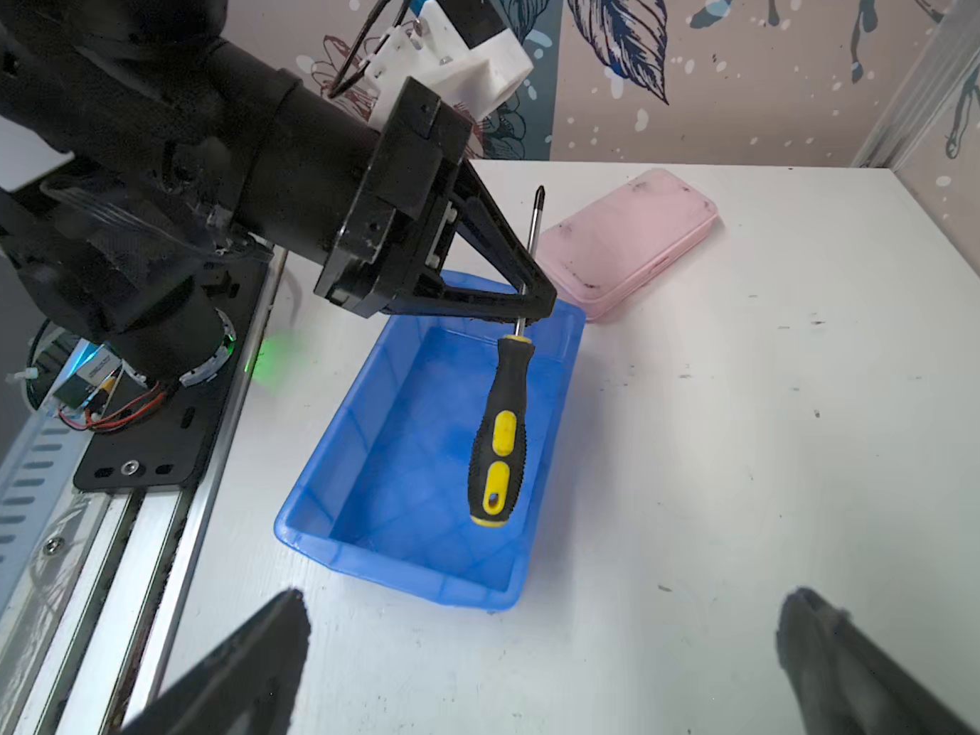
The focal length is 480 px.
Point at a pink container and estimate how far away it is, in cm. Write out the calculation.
Location: (627, 244)
Endpoints: (596, 199), (657, 276)
Size in the image = sqrt((657 - 596)**2 + (276 - 199)**2) = 98 px
Physical size ~ 9.4 cm
Depth = focal length * physical size / size in the image = 480 * 9.4 / 98 = 46.0 cm
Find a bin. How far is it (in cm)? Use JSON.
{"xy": [309, 511], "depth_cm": 27.0}
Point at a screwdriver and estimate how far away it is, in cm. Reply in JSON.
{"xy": [502, 428], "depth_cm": 22.0}
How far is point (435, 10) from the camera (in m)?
0.208
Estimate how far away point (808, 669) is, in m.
0.086
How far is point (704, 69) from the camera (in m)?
0.567
